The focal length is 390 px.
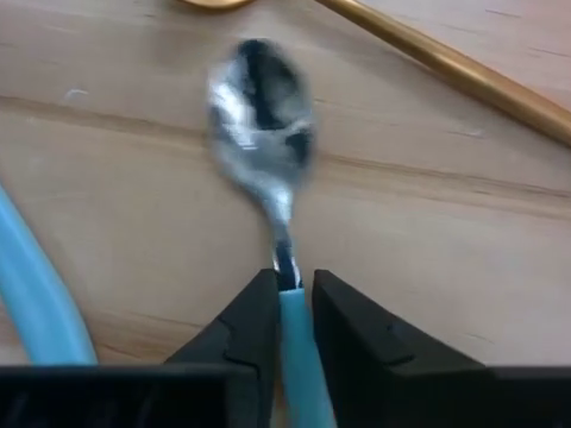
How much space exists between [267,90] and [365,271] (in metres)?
0.059

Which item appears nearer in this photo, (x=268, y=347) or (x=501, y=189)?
(x=268, y=347)

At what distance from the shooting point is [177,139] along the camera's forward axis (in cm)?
11.3

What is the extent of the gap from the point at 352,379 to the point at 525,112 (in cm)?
9.5

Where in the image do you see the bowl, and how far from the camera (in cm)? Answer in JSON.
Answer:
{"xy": [259, 95], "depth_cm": 11.0}

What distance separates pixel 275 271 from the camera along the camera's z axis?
103 mm

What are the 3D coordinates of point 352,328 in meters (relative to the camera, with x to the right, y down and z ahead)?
(0.013, 0.022, 0.073)

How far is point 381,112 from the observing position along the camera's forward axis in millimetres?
117

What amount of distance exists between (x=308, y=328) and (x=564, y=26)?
119mm

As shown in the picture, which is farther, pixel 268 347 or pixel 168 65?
pixel 168 65

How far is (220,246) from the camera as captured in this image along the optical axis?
0.111 metres

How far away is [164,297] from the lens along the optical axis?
10.9 centimetres

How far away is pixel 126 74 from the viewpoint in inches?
4.48

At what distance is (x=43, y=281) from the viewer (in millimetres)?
101

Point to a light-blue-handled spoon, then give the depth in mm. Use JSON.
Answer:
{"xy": [268, 131], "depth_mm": 109}

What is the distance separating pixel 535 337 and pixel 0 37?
7.21 inches

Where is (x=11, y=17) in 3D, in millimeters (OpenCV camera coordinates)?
(-85, -61, 113)

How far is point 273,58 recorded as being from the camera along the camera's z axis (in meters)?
0.113

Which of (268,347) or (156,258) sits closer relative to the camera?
(268,347)
